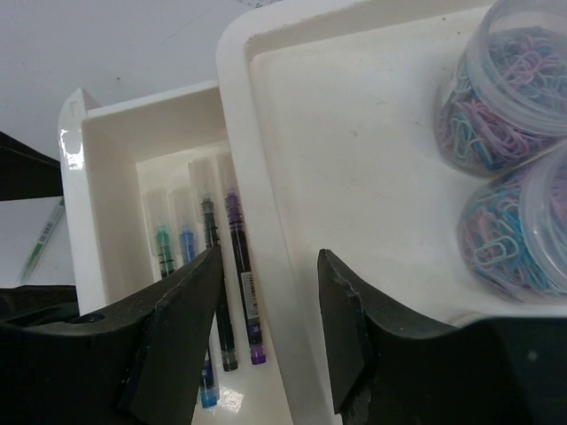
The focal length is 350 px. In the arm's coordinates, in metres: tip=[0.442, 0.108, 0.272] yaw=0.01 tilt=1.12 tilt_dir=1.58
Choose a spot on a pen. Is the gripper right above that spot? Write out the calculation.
Pen: pixel (225, 161)
Spot straight below the gripper: (269, 256)
Error right in the picture ≈ -0.034 m
Error up in the picture ≈ 0.075 m
Picture right, in the arm's axes = (cos(yaw), sin(yaw)) = (cos(0.01), sin(0.01)) = (1.000, 0.010)
Picture up, in the arm's axes = (-sin(yaw), cos(yaw)) = (-0.010, 1.000)
Move = error right × picture right + error up × picture up = -0.034 × (1.000, 0.010) + 0.075 × (-0.010, 1.000) = (-0.035, 0.075) m
Goal = tip + move = (0.442, 0.108) + (-0.035, 0.075) = (0.407, 0.183) m
Distance to move = √((-0.035)² + 0.075²) = 0.083 m
Lined up (within 0.02 m)? 0.083 ≥ 0.02, so no
